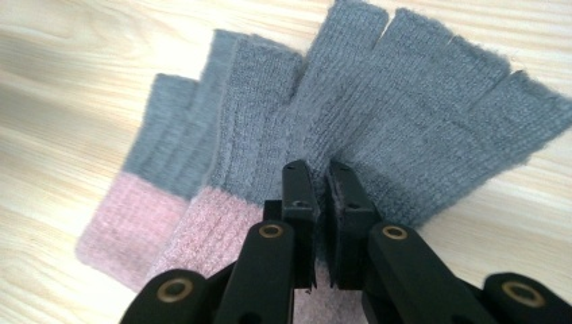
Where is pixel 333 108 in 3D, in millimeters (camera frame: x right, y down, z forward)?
(19, -21, 114)

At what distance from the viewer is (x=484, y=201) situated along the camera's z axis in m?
0.15

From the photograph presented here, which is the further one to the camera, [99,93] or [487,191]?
[99,93]

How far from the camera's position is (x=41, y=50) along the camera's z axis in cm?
21.3

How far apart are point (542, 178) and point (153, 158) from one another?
20.5 cm

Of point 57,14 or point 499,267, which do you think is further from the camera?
point 57,14

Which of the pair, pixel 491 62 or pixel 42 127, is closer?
pixel 491 62

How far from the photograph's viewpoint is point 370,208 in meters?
0.07

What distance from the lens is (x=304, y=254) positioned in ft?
0.24

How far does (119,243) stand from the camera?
156 millimetres

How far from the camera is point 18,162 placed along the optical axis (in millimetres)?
198

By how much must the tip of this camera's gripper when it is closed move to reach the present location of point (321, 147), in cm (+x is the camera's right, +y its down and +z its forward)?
(0.5, -1.4, 0.2)

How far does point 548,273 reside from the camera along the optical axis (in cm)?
13.7

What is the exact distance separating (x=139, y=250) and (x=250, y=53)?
4.59 inches

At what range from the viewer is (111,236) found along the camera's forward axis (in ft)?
0.52

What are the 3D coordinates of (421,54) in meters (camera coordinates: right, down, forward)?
(0.053, -0.042, 0.114)

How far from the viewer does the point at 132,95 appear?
0.19 m

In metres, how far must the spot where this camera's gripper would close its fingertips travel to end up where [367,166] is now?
0.03

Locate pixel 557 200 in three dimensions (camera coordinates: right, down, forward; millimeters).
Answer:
(133, 18, 142)

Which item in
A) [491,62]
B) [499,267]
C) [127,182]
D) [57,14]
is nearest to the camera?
[491,62]

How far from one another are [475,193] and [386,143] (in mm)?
72

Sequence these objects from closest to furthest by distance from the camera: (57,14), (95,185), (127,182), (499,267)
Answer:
(499,267) < (127,182) < (95,185) < (57,14)

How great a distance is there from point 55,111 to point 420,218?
23.5 cm

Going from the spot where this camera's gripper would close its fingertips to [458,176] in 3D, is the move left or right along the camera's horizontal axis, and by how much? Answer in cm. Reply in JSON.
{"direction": "right", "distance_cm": 5.2}

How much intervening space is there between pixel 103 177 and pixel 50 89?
0.08 metres

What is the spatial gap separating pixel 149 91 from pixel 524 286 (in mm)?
204

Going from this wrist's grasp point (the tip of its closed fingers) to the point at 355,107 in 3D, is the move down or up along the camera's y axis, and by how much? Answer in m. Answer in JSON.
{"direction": "up", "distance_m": 0.030}
